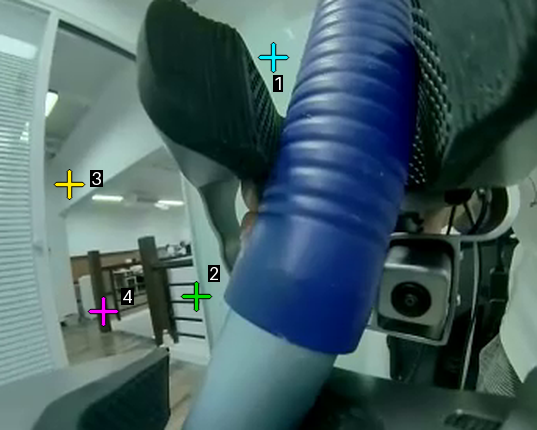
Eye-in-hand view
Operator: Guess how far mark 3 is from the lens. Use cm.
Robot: Around 339 centimetres.
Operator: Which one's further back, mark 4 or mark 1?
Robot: That would be mark 4.
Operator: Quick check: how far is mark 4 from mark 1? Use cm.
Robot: Looks like 411 centimetres.
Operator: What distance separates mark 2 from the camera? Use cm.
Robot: It's about 235 centimetres away.
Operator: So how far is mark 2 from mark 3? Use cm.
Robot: About 346 centimetres apart.
